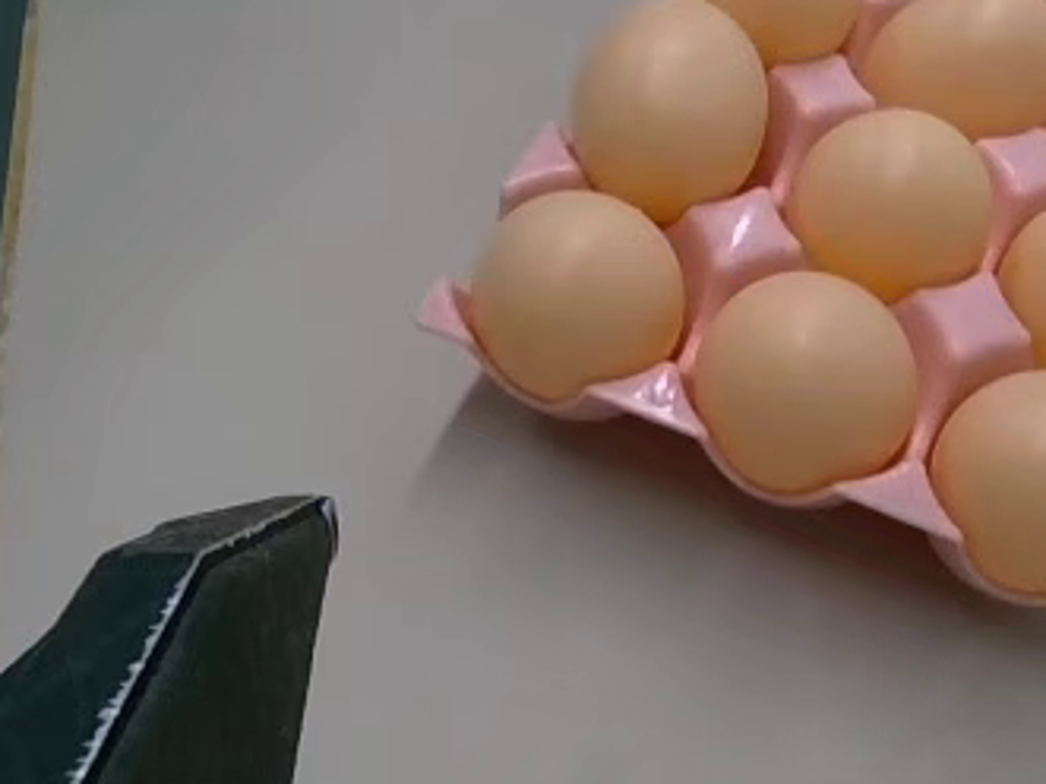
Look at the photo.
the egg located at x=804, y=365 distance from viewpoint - 8 inches.
